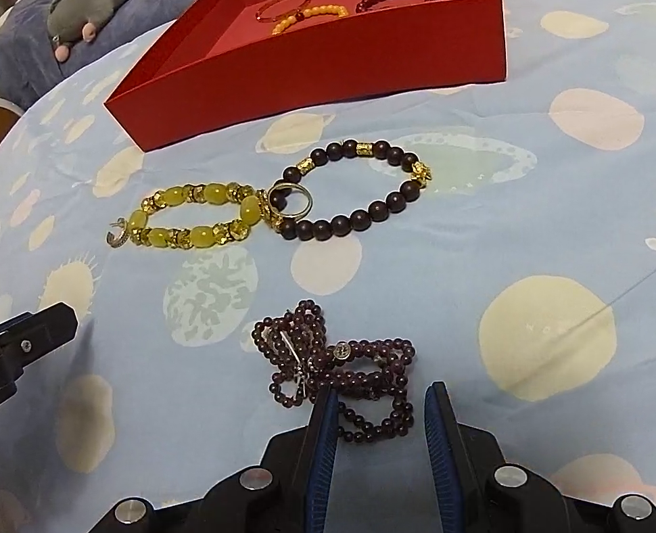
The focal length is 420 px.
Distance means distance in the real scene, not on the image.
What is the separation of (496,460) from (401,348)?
0.055 metres

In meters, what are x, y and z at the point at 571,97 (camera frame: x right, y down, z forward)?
(0.117, -0.087, 0.170)

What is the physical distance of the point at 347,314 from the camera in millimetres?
149

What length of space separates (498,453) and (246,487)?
0.184 feet

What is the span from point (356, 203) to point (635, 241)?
0.371ft

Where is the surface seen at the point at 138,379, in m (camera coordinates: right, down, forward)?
(-0.084, 0.048, 0.167)

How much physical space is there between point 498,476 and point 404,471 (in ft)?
0.154

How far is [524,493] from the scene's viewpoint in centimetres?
6.5

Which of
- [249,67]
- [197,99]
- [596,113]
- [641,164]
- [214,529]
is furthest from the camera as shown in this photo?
[197,99]

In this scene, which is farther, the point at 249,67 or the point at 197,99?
the point at 197,99

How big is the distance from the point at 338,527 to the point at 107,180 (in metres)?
0.273

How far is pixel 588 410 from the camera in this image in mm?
100

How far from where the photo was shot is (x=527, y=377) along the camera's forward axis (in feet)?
0.372

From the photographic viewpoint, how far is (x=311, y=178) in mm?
194

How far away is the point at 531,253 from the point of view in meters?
0.135

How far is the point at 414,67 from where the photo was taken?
7.55 inches

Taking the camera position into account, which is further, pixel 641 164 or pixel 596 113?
pixel 596 113

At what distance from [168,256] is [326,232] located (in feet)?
0.285

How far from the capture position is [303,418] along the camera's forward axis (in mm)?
133

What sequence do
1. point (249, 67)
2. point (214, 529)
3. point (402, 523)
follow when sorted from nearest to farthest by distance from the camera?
point (214, 529)
point (402, 523)
point (249, 67)

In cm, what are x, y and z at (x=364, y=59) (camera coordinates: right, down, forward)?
(1.6, -10.5, 19.2)

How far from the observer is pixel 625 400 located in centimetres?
9.6

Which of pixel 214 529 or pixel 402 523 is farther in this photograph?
pixel 402 523
